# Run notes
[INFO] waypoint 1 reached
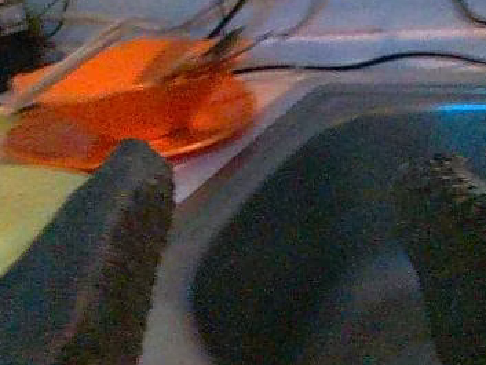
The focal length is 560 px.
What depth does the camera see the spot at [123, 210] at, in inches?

approximately 3.0 inches

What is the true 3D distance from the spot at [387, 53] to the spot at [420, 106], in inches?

approximately 4.2 inches

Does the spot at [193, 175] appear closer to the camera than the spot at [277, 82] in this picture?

yes

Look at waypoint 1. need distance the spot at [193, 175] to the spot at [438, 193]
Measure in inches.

approximately 12.2 inches

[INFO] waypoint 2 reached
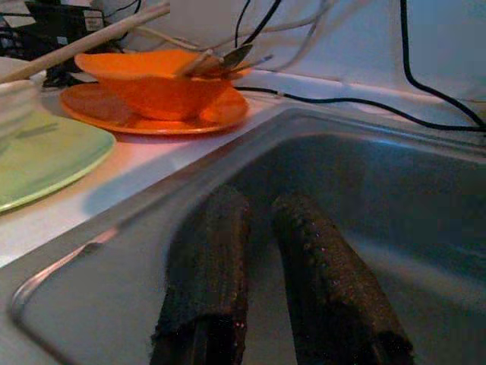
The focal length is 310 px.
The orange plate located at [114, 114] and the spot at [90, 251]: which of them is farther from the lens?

the orange plate located at [114, 114]

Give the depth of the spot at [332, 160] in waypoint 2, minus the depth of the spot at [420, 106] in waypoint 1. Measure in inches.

-3.4 inches

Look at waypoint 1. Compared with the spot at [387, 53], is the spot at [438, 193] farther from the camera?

no

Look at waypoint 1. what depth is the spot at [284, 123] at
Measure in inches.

approximately 18.3 inches

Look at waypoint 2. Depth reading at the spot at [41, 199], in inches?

approximately 8.0 inches

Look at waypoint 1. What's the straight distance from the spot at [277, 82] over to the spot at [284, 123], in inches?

approximately 4.1 inches

